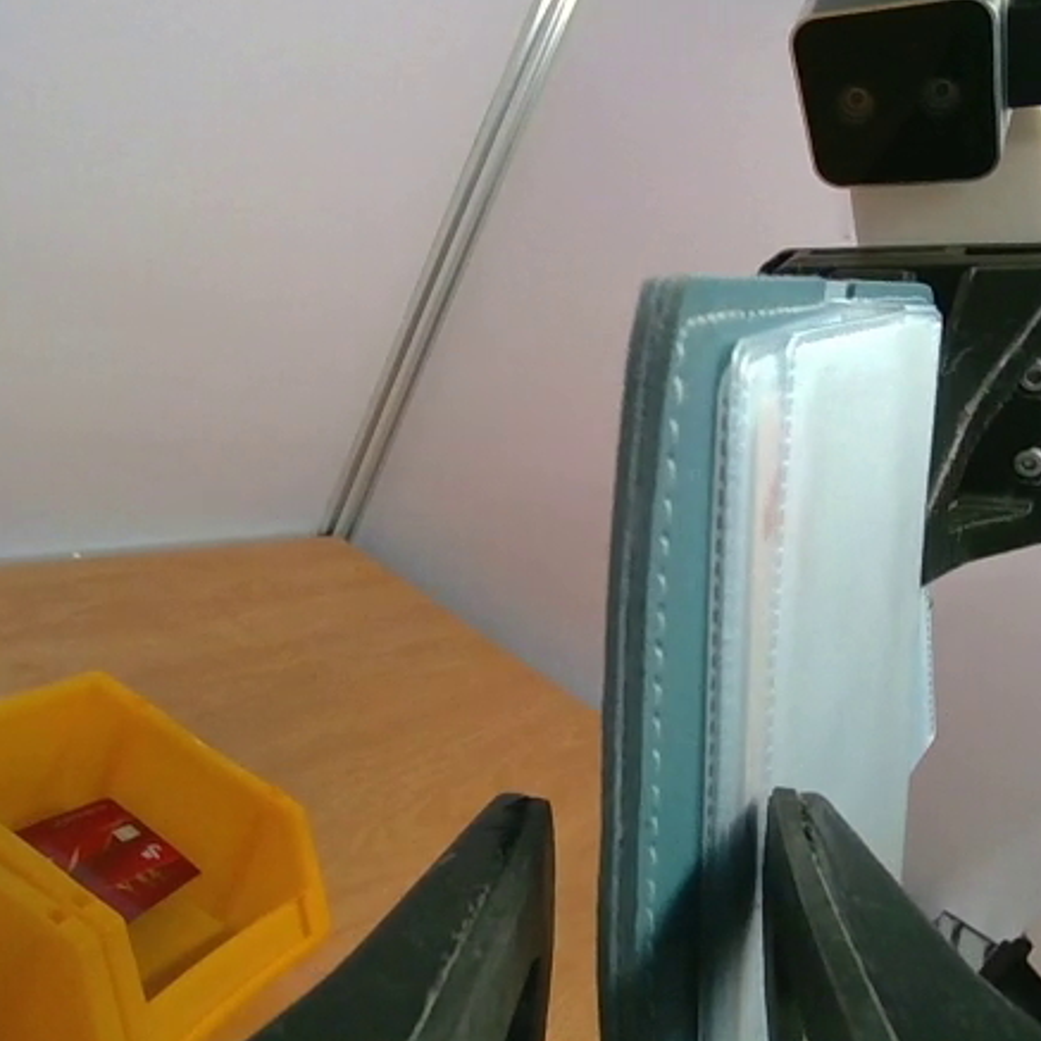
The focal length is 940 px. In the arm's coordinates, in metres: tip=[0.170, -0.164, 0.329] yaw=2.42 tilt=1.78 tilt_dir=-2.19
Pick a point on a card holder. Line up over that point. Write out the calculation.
Card holder: at (768, 608)
Going straight down, the gripper lands at: (658, 842)
Gap right in the picture ≈ 0.000 m
Gap up in the picture ≈ 0.004 m
Picture right, in the arm's axes = (cos(yaw), sin(yaw)) = (cos(2.42), sin(2.42)) = (-0.751, 0.661)
Picture up, in the arm's axes = (-sin(yaw), cos(yaw)) = (-0.661, -0.751)
Move = gap right × picture right + gap up × picture up = 0.000 × (-0.751, 0.661) + 0.004 × (-0.661, -0.751) = (-0.003, -0.003) m
New position = tip + move = (0.170, -0.164) + (-0.003, -0.003) = (0.167, -0.167) m
Length of the move = √((-0.003)² + (-0.003)²) = 0.004 m
Lined up before the move (within 0.02 m)? 0.004 < 0.02, so yes
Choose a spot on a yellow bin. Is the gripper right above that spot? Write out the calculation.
Yellow bin: at (53, 994)
Going straight down, the gripper lands at: (658, 842)
Gap right in the picture ≈ -0.126 m
Gap up in the picture ≈ 0.205 m, ignoring height (the point only appears below the landing spot because of the viewpoint)
Picture right, in the arm's axes = (cos(yaw), sin(yaw)) = (cos(2.42), sin(2.42)) = (-0.751, 0.661)
Picture up, in the arm's axes = (-sin(yaw), cos(yaw)) = (-0.661, -0.751)
Move = gap right × picture right + gap up × picture up = -0.126 × (-0.751, 0.661) + 0.205 × (-0.661, -0.751) = (-0.041, -0.237) m
New position = tip + move = (0.170, -0.164) + (-0.041, -0.237) = (0.129, -0.401) m
Length of the move = √((-0.041)² + (-0.237)²) = 0.241 m
Lined up (within 0.02 m)? 0.241 ≥ 0.02, so no
